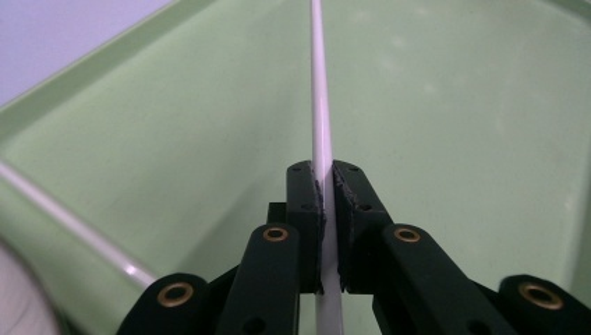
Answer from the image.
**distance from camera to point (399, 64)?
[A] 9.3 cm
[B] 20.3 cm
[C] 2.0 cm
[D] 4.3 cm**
B

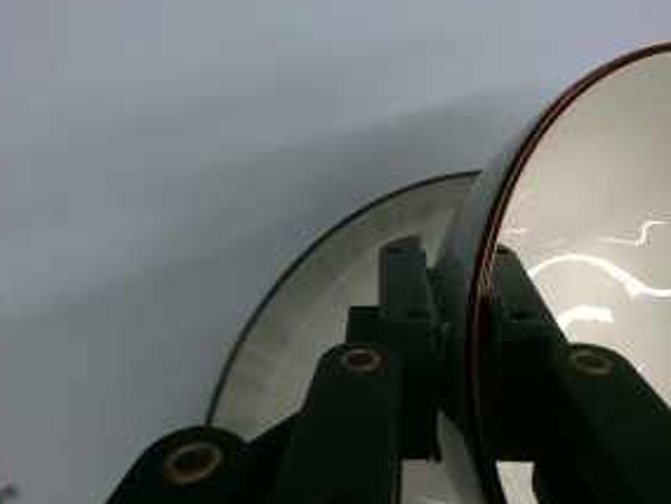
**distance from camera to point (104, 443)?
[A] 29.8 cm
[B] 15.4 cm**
B

